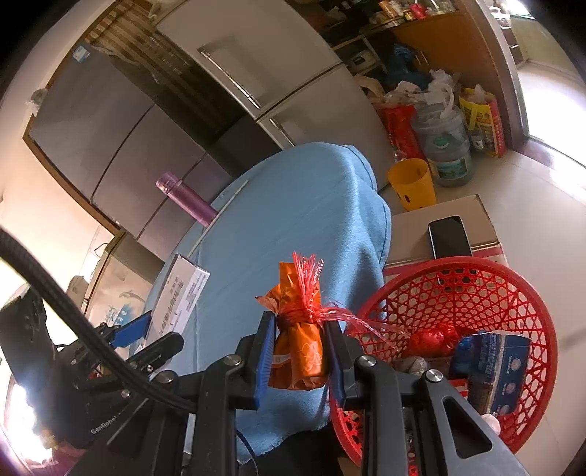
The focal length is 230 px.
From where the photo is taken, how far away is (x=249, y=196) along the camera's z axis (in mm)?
590

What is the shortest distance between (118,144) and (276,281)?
0.980 meters

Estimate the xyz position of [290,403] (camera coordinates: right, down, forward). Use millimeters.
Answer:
(-6, 149, 197)

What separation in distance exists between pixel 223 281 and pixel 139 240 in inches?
33.77

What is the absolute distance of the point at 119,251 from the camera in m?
1.037

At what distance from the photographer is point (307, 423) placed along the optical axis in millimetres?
200

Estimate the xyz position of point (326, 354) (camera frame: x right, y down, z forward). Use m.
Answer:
(0.013, 0.044, 0.095)

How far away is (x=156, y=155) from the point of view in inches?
29.54

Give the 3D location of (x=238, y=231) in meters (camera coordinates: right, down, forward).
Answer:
(-0.129, -0.060, 0.488)

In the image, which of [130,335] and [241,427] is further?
[241,427]

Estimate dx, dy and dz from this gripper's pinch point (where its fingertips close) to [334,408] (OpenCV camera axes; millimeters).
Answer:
(38, 117, 60)

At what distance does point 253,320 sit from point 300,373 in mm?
200

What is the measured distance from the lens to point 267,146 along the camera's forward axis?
1.486m

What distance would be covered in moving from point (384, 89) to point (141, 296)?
6.516 feet

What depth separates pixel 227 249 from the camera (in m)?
0.462

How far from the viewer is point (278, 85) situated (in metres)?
0.746

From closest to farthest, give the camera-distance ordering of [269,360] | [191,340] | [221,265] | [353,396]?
[353,396] < [269,360] < [191,340] < [221,265]

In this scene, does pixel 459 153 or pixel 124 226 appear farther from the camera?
pixel 124 226

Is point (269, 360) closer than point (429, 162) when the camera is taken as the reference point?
Yes

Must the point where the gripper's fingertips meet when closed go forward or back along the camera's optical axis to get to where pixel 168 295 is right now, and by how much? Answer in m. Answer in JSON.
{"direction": "forward", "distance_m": 0.035}

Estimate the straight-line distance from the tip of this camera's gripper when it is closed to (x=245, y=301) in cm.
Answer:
19.9

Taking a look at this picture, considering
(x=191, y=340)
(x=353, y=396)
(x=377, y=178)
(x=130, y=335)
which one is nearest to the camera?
(x=353, y=396)

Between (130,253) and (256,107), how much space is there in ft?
3.582

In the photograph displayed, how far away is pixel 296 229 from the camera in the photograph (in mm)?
341

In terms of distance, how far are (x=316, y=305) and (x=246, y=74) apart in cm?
99.8

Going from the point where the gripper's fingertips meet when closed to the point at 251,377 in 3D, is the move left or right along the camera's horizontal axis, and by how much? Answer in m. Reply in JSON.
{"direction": "left", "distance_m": 0.018}

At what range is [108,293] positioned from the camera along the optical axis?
1073mm
